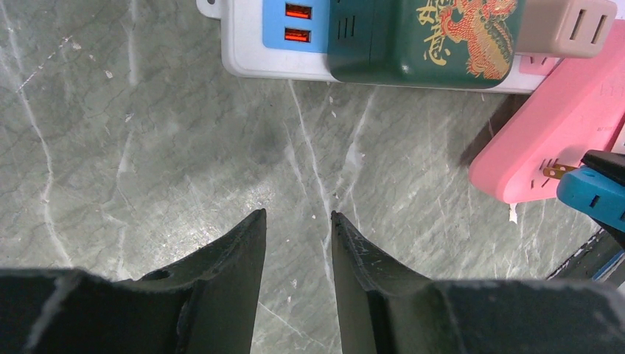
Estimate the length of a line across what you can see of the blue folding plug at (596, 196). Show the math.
True span ~ 2.2 cm
Endpoints: (588, 214), (607, 177)
Apparent span = sqrt((607 - 588)**2 + (214 - 177)**2) = 42 px
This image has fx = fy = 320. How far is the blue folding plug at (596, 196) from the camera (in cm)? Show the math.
Depth = focal length * true span / apparent span = 320 * 2.2 / 42 = 16.8 cm
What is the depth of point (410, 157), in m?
0.228
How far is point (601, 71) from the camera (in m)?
0.187
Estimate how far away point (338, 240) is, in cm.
11.2
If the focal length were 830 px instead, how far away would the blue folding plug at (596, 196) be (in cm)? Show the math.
Depth = focal length * true span / apparent span = 830 * 2.2 / 42 = 43.5 cm
